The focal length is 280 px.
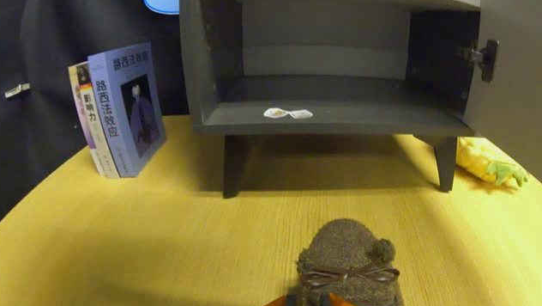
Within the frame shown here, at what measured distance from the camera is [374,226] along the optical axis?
306mm

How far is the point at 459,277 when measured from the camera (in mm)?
212

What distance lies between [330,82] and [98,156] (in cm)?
46.3

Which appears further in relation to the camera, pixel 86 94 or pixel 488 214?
pixel 86 94

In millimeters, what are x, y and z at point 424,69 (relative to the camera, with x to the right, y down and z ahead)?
(273, -185, 440)

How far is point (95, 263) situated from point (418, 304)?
1.218 ft

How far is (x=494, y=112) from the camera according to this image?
23.2cm

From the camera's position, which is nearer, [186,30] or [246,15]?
[186,30]

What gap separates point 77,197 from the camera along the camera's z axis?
0.427 metres

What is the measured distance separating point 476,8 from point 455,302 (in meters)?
0.389

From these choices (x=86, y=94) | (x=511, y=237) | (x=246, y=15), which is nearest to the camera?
(x=511, y=237)

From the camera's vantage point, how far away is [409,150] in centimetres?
47.8

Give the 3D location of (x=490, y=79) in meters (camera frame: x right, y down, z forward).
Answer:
(0.238, -0.104, 0.235)

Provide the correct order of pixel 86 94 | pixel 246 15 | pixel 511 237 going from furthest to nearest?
pixel 246 15, pixel 86 94, pixel 511 237

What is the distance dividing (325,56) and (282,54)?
0.088 meters

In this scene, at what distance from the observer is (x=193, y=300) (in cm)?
23.2

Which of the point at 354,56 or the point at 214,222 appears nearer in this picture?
the point at 214,222

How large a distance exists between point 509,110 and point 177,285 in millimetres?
400

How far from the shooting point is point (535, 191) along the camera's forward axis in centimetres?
31.8

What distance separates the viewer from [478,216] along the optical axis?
29.2 centimetres

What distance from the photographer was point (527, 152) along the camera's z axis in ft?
0.586

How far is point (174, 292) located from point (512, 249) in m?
0.393

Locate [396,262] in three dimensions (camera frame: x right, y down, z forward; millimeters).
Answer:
(128, 129, 249)
